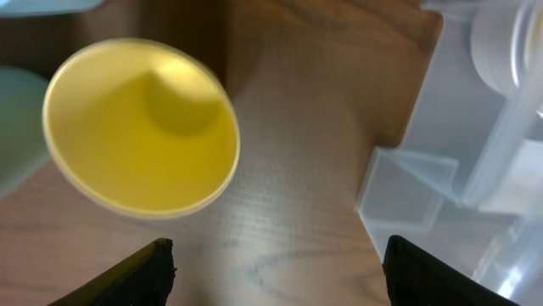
Please find the distance between the yellow cup at (140, 122) and the gripper's fingertips.
Answer:
0.122 metres
